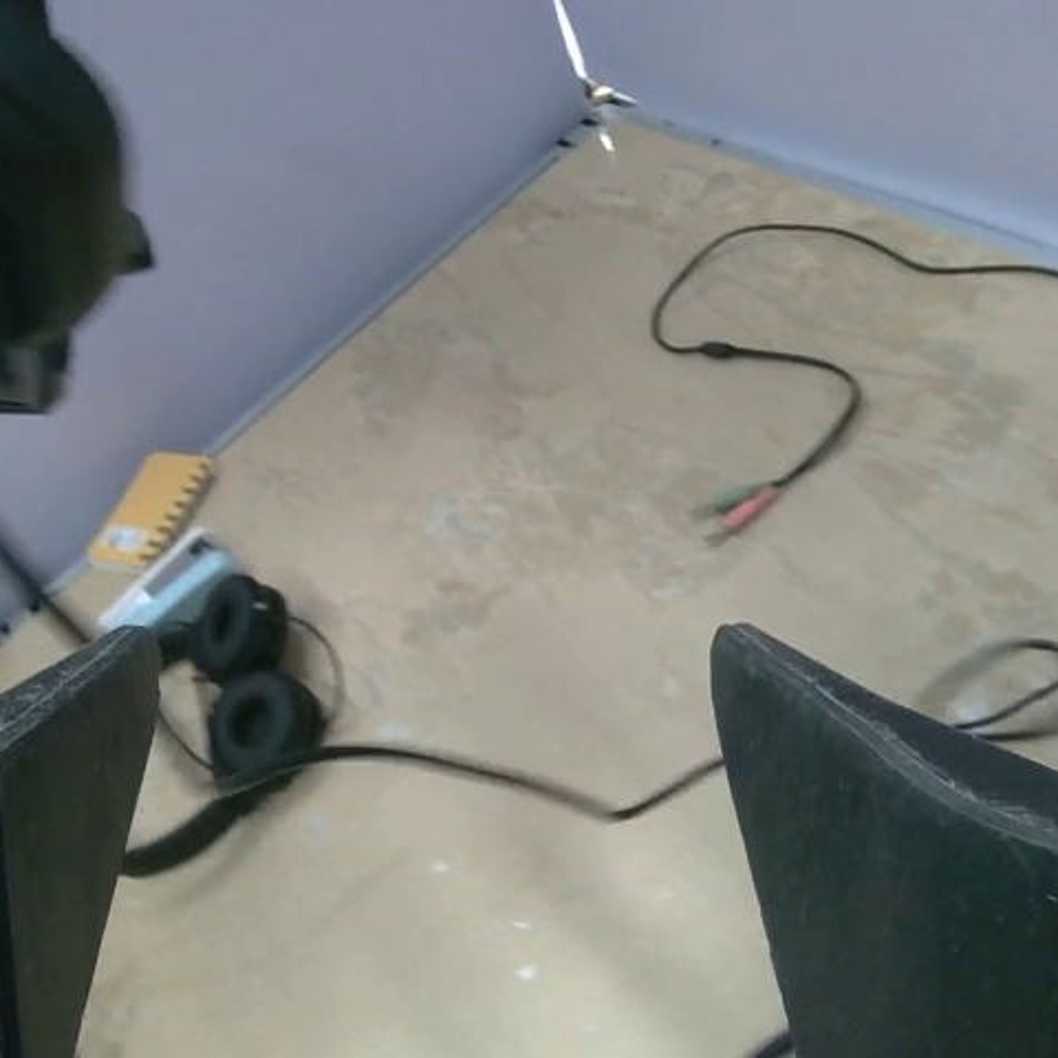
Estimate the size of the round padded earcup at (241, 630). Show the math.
True size ≈ 6.3 cm
Endpoints: (225, 681), (258, 583)
Size in the image = sqrt((258 - 225)^2 + (681 - 583)^2) = 103 px
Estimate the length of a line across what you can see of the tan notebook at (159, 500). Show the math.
True size ≈ 10.5 cm
Endpoints: (118, 565), (189, 454)
Size in the image = sqrt((189 - 118)^2 + (565 - 454)^2) = 132 px
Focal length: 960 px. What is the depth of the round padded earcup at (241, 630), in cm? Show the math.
Depth = focal length * true size / size in the image = 960 * 6.3 / 103 = 58.7 cm
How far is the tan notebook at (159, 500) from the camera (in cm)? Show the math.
Depth = focal length * true size / size in the image = 960 * 10.5 / 132 = 76.4 cm
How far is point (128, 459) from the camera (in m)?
0.81
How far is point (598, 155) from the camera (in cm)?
77.9
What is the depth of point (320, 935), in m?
0.51
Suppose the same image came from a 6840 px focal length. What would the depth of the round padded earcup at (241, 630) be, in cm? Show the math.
Depth = focal length * true size / size in the image = 6840 * 6.3 / 103 = 418.4 cm
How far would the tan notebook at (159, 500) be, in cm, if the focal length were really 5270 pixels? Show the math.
Depth = focal length * true size / size in the image = 5270 * 10.5 / 132 = 419.2 cm
